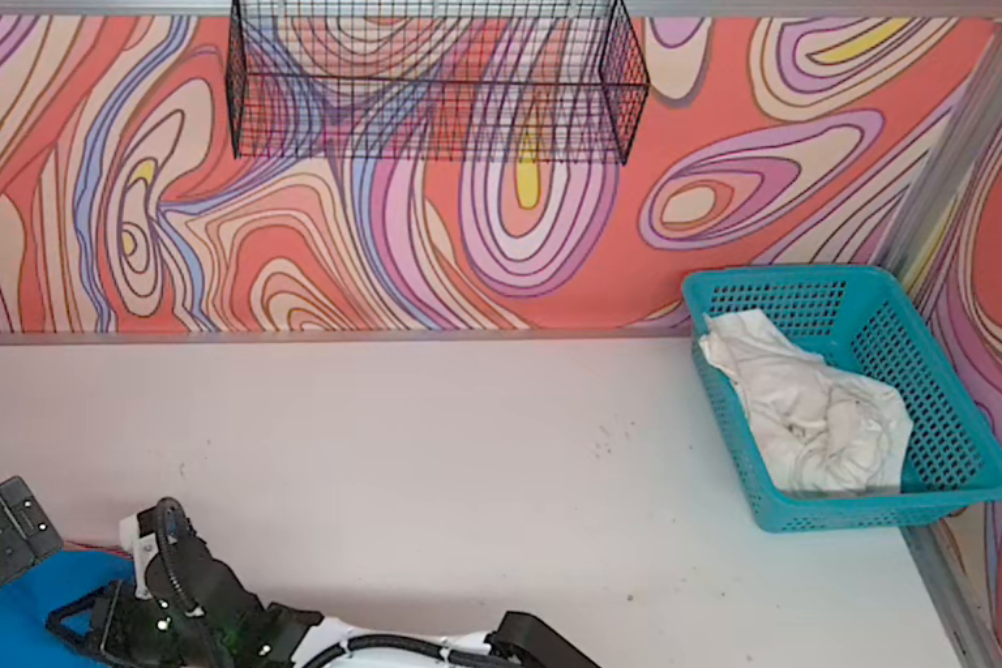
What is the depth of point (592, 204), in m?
1.152
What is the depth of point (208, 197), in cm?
112.7
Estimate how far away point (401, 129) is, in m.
1.077
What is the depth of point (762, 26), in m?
0.983
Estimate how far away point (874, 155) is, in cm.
109.5
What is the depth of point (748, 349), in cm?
119.6
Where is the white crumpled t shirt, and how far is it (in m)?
(822, 425), 1.093 m
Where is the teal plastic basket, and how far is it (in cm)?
(861, 320), 119.5 cm
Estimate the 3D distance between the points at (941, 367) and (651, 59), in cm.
48.0
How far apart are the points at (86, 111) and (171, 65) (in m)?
0.113
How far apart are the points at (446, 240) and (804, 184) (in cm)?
42.4
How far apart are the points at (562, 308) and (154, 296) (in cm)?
53.4
